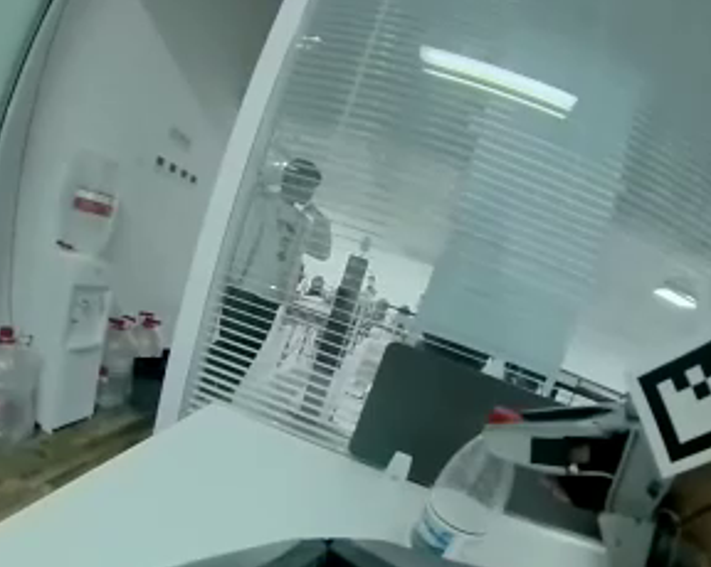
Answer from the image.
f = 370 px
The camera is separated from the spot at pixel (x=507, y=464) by 267 millimetres.
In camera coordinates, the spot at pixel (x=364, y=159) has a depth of 750 millimetres.
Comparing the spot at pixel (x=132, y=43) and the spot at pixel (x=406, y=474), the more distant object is the spot at pixel (x=132, y=43).
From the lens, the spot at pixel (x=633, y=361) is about 685 millimetres away.
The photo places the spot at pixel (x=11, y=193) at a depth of 1162 millimetres.
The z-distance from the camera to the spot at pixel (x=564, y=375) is 703 millimetres.
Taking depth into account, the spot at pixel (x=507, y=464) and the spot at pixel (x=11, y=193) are 1829 millimetres apart.
